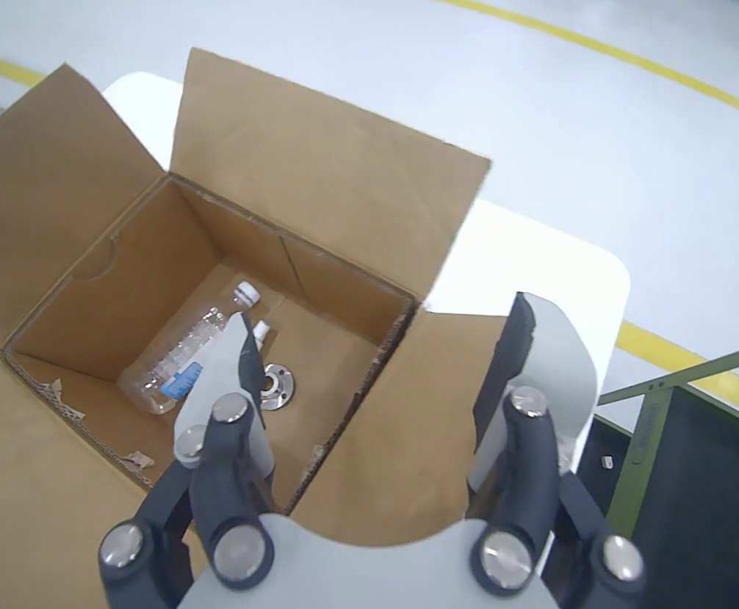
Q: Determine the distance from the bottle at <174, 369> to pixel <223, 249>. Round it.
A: 0.17 metres
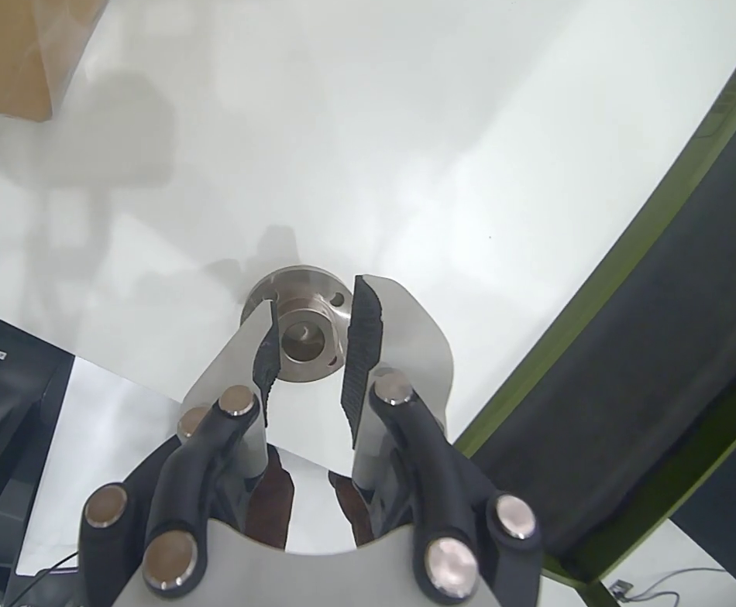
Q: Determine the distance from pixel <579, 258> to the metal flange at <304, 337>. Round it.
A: 0.14 metres
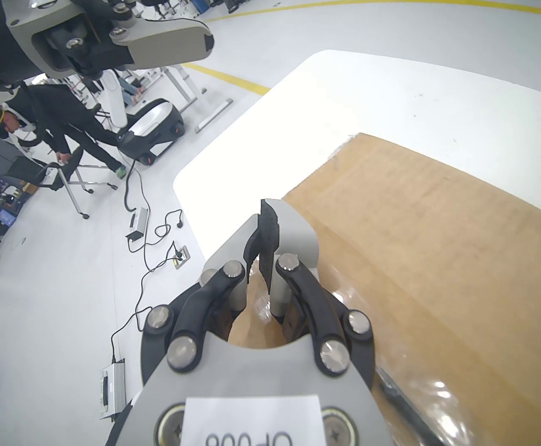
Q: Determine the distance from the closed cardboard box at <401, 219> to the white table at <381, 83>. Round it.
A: 0.42 metres
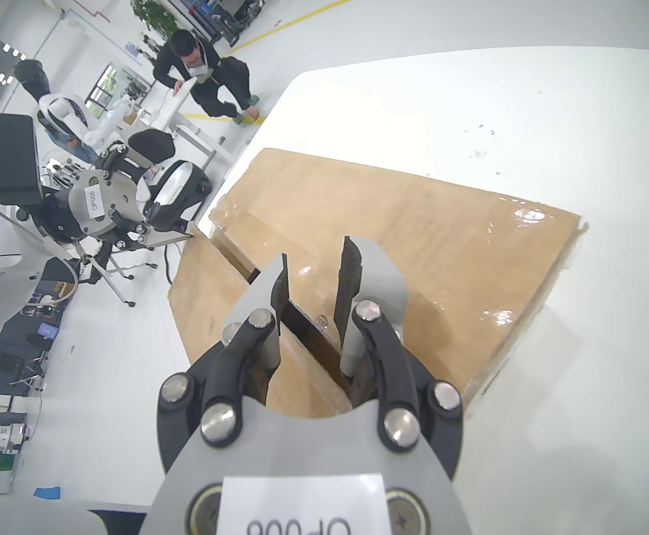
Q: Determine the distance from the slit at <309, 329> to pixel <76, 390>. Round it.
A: 3.75 metres
